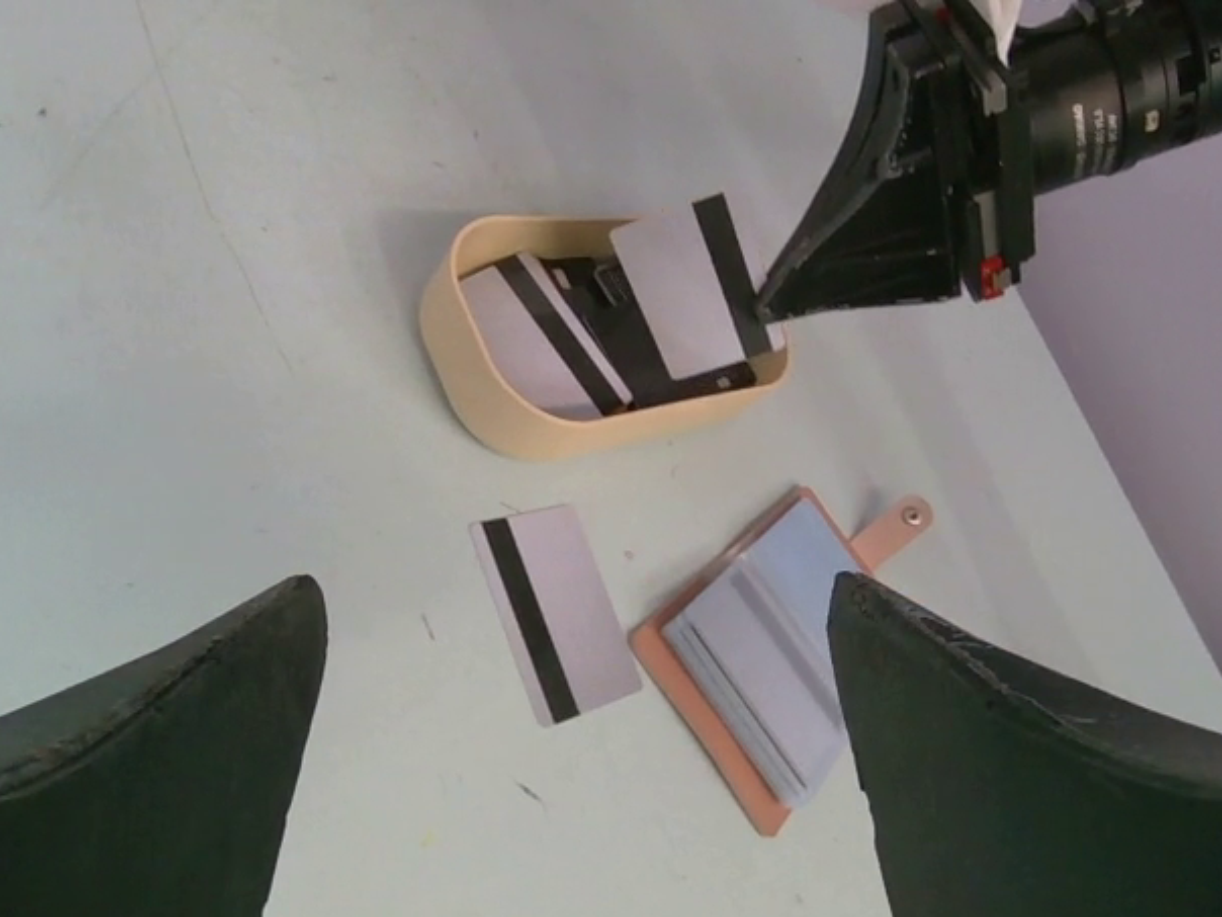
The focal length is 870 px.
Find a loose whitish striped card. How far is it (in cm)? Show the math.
Pixel: (553, 612)
Opposite edges: (522, 515), (593, 709)
Span in the image = sqrt((593 - 522)^2 + (709 - 515)^2) = 207 px
True span: about 8.5 cm
Distance = focal length * true span / span in the image = 870 * 8.5 / 207 = 35.7 cm
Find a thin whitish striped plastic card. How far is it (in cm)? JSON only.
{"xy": [674, 284], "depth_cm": 37.5}
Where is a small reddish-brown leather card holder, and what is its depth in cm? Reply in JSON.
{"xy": [765, 658], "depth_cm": 38.8}
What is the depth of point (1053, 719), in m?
0.08
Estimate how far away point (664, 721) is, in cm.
36.3
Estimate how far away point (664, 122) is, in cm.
55.1
